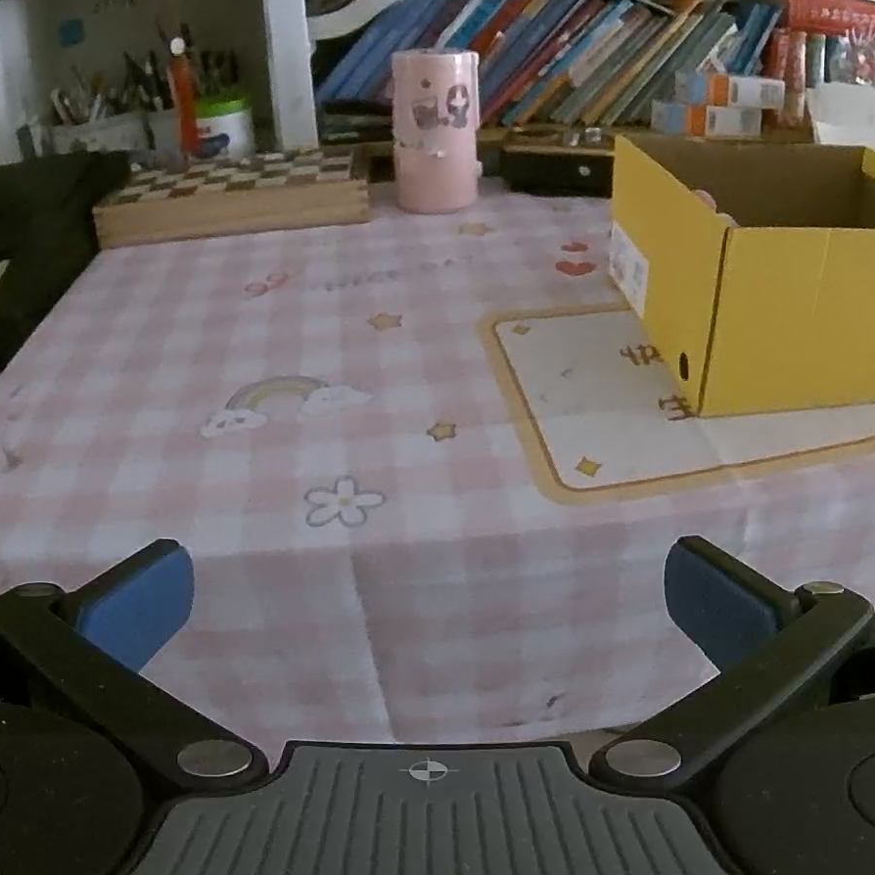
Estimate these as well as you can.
1. Work out the camera-relative left/right, up/down and forward/back move that takes the open yellow cardboard box at [841, 310] to the spot where the wooden chessboard box at [234, 198] is. Use centimeters.
left by 42.9 / up by 13.4 / forward by 31.9
2. Is the pink cylindrical holder at [435, 129] narrow enough to fit between gripper fingers that open to 3cm? True or false?
false
3. Compared to the pink cylindrical holder at [435, 129], is the wooden chessboard box at [234, 198] more to the left or to the right in this photo?
left
4. Does moving the pink cylindrical holder at [435, 129] to where the open yellow cardboard box at [841, 310] is mean moving it farther from the camera or closer to the camera?
closer
5. To get the open yellow cardboard box at [841, 310] to the pink cylindrical holder at [435, 129], which way does it have to go in the frame: down or up?
up
